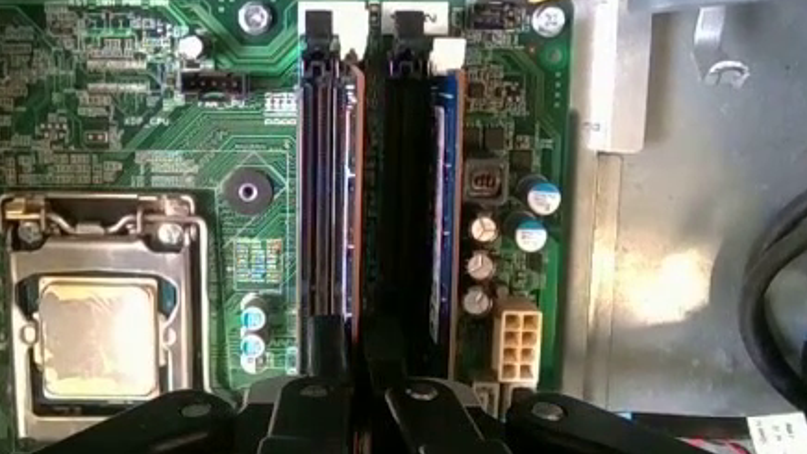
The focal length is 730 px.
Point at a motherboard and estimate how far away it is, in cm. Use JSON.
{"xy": [6, 217], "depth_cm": 18.5}
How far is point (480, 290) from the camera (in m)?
0.177
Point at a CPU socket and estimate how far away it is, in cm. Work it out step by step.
Position in the image: (104, 265)
Opposite edges: (12, 319), (207, 301)
Size in the image = sqrt((207 - 12)**2 + (319 - 301)**2) = 196 px
Actual size ~ 5.0 cm
Depth = focal length * actual size / size in the image = 730 * 5.0 / 196 = 18.6 cm
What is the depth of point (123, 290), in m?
0.185
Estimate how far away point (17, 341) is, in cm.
18.6
